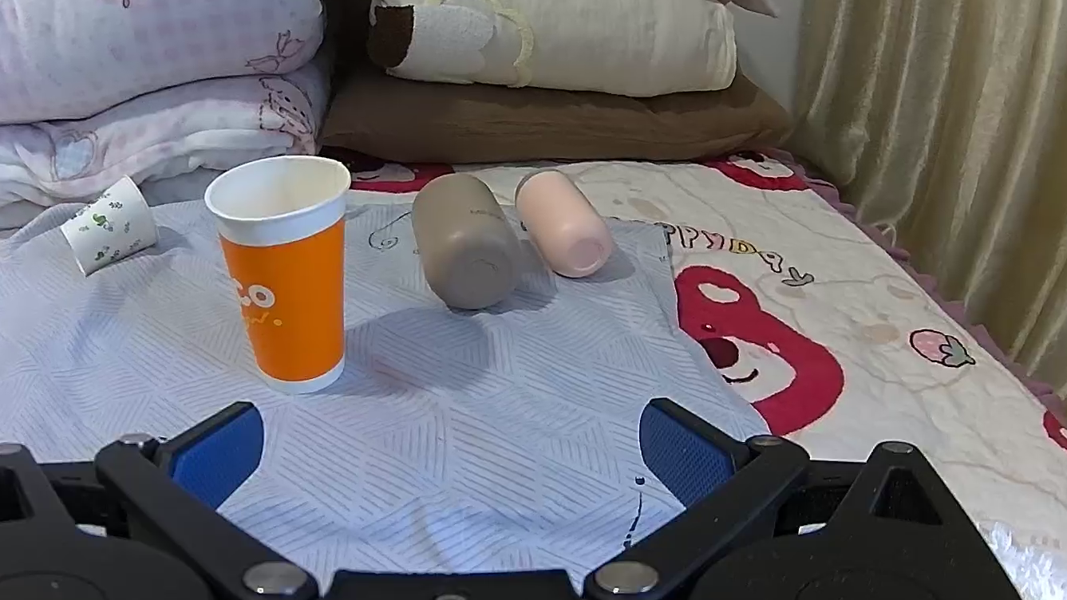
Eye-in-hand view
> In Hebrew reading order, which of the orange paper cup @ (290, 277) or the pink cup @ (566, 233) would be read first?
the pink cup
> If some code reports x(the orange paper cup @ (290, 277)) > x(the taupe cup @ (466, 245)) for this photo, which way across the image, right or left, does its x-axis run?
left
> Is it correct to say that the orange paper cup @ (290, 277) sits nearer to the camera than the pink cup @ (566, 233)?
yes
